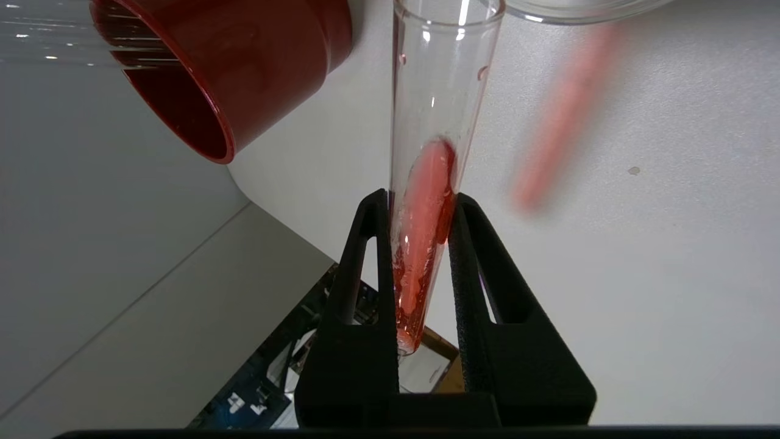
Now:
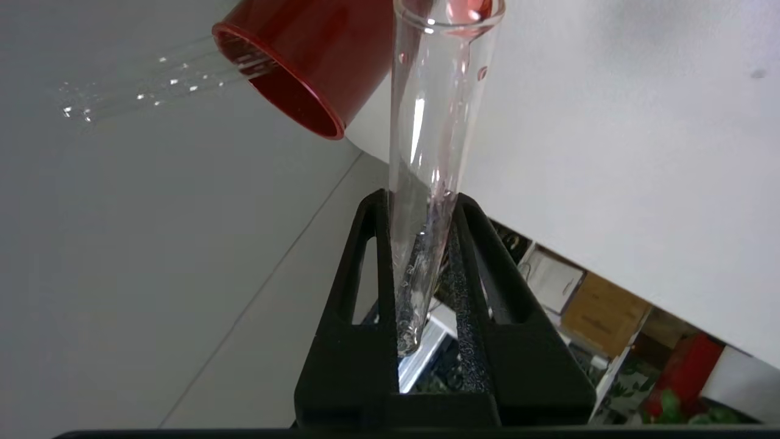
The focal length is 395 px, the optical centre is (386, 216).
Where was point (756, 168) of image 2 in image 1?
[624, 259]
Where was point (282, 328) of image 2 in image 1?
[104, 401]
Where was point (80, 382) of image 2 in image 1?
out of view
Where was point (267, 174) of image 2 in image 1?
[130, 206]
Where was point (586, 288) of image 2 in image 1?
[451, 376]
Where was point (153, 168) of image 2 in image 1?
out of view
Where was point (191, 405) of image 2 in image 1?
out of view
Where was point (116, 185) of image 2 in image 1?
out of view
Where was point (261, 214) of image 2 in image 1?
[110, 251]
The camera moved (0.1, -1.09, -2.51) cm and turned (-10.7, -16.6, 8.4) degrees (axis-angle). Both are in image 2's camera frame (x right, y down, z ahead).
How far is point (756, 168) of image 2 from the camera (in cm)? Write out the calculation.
Match in image 1: (624, 259)
Lens distortion: small
Corrected for the turn = (624, 259) rotated by (10.7, 16.6, -8.4) degrees = (821, 131)
Shift in x = 821 - 756 = 65 px
Pixels from centre = 821 - 386 = 435 px
Depth = (focal length * move right - pixels from centre * move ahead) / shift = (395 * 0.1 - 435 * (-2.51)) / 65 = (39.5 - (-1091.85)) / 65 = 1131.35 / 65 = 17.4 cm
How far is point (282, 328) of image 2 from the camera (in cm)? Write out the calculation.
Match in image 1: (104, 401)
Lens distortion: small
Corrected for the turn = (104, 401) rotated by (10.7, 16.6, -8.4) degrees = (281, 324)
Shift in y = 324 - 328 = -4 px, too small to triangulate
Depth ~ 65.7 cm
